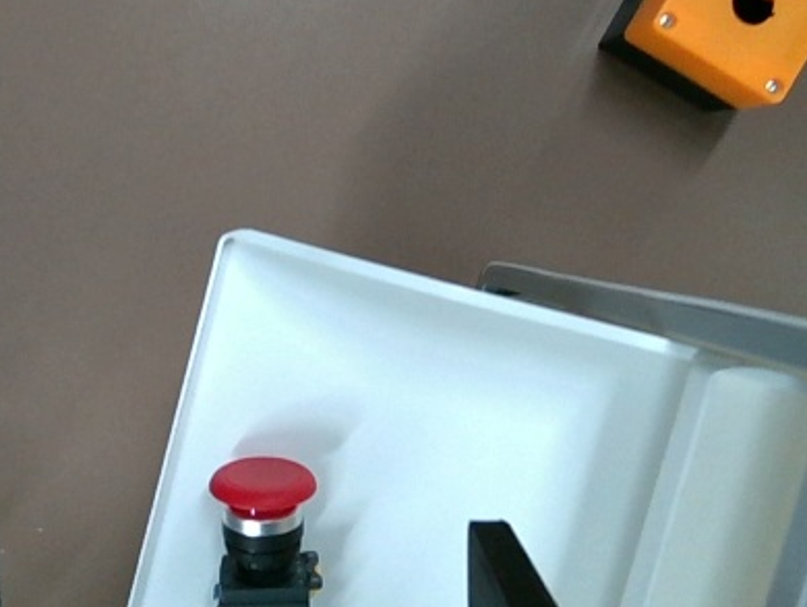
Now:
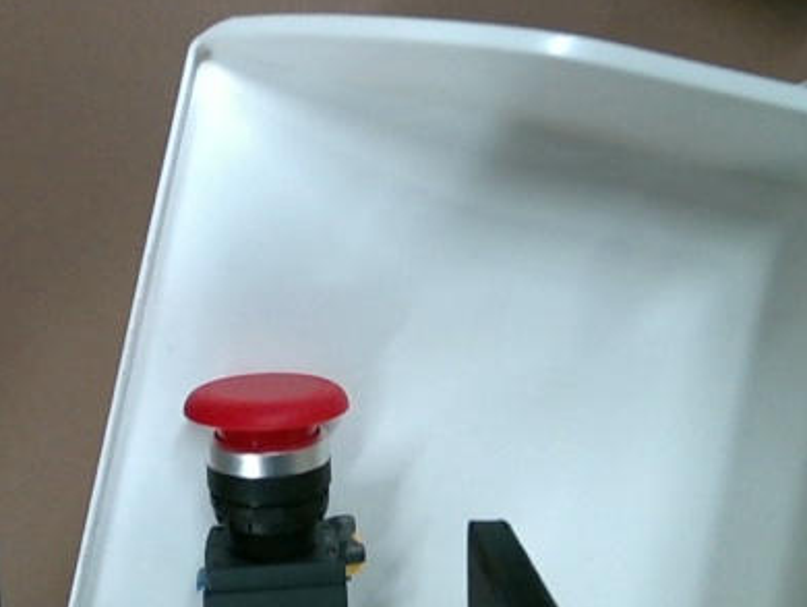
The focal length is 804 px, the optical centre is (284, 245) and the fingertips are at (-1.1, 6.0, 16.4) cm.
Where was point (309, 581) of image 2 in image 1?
[285, 599]
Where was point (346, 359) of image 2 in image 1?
[316, 450]
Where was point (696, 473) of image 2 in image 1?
[548, 531]
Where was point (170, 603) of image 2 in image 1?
[194, 604]
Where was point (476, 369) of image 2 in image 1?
[405, 458]
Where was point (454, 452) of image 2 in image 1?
[387, 511]
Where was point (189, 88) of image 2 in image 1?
[219, 263]
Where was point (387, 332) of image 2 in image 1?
[346, 433]
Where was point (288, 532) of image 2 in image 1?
[274, 568]
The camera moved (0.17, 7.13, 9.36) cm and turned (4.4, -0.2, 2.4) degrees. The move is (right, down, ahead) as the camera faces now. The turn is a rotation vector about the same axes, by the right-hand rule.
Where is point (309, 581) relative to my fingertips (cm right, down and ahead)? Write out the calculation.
In image 1: (285, 599)
Lens distortion: small
Corrected for the turn = (285, 599) rotated by (-4.4, 0.2, -2.4) degrees = (305, 675)
Shift in y = 675 - 581 = 94 px
Pixels from centre = 675 - 245 = 430 px
Depth = (focal length * move down - pixels from centre * move ahead) / shift = (804 * 7.13 - 430 * 9.36) / 94 = (5732.52 - 4024.8) / 94 = 1707.72 / 94 = 18.2 cm
Right of the camera = (x - centre x) * depth / focal length = (309 - 284) * 18.2 / 804 = 0.6 cm
Down from the camera = (y - centre y) * depth / focal length = (581 - 245) * 18.2 / 804 = 7.6 cm
From the fingertips = (right, down, depth) - fingertips = (0.6, 7.6, 18.2) - (-1.1, 6.0, 16.4) = (1.7, 1.6, 1.8) cm
Would the fingertips close on that exact spot? no
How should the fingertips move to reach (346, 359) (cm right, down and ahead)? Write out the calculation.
In image 1: (316, 450)
Lens distortion: small
Corrected for the turn = (316, 450) rotated by (-4.4, 0.2, -2.4) degrees = (330, 516)
Shift in y = 516 - 359 = 157 px
Pixels from centre = 516 - 245 = 271 px
Depth = (focal length * move down - pixels from centre * move ahead) / shift = (804 * 7.13 - 271 * 9.36) / 157 = (5732.52 - 2536.56) / 157 = 3195.96 / 157 = 20.4 cm
Right of the camera = (x - centre x) * depth / focal length = (346 - 284) * 20.4 / 804 = 1.6 cm
Down from the camera = (y - centre y) * depth / focal length = (359 - 245) * 20.4 / 804 = 2.9 cm
From the fingertips = (right, down, depth) - fingertips = (1.6, 2.9, 20.4) - (-1.1, 6.0, 16.4) = (2.7, -3.1, 4.0) cm
Would the fingertips close on that exact spot? no
